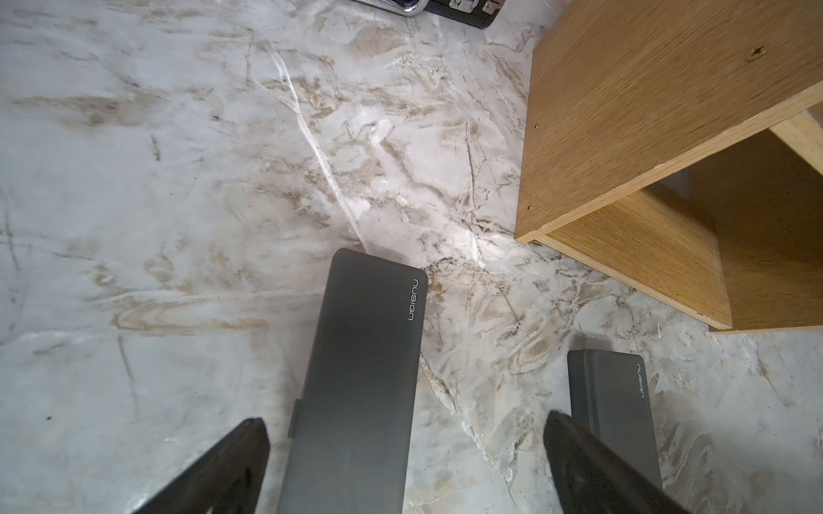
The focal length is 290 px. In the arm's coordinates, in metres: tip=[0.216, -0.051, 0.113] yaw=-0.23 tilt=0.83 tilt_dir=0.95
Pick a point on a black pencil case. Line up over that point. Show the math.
Black pencil case: pixel (361, 378)
Spot straight below the gripper: (352, 399)
Error right in the picture ≈ 0.004 m
Error up in the picture ≈ 0.010 m
Picture right, in the arm's axes = (cos(yaw), sin(yaw)) = (cos(-0.23), sin(-0.23)) = (0.974, -0.228)
Picture up, in the arm's axes = (-sin(yaw), cos(yaw)) = (0.228, 0.974)
Move = error right × picture right + error up × picture up = 0.004 × (0.974, -0.228) + 0.010 × (0.228, 0.974) = (0.006, 0.009) m
New position = tip + move = (0.216, -0.051) + (0.006, 0.009) = (0.222, -0.042) m
Distance to move = √(0.006² + 0.009²) = 0.011 m
Lined up already (within 0.02 m)? 0.011 < 0.02, so yes
